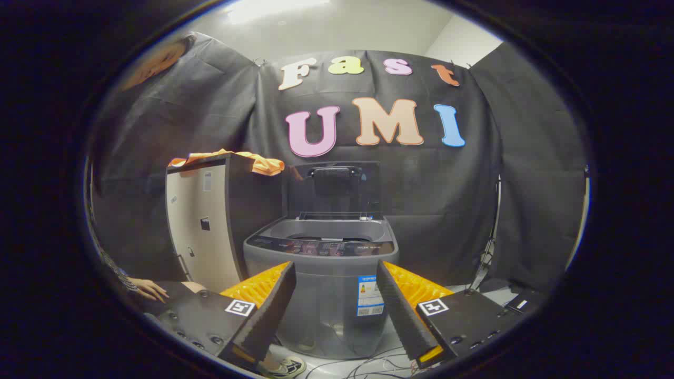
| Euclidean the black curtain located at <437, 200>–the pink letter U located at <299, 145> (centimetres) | 76 |
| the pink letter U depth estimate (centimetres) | 83 |
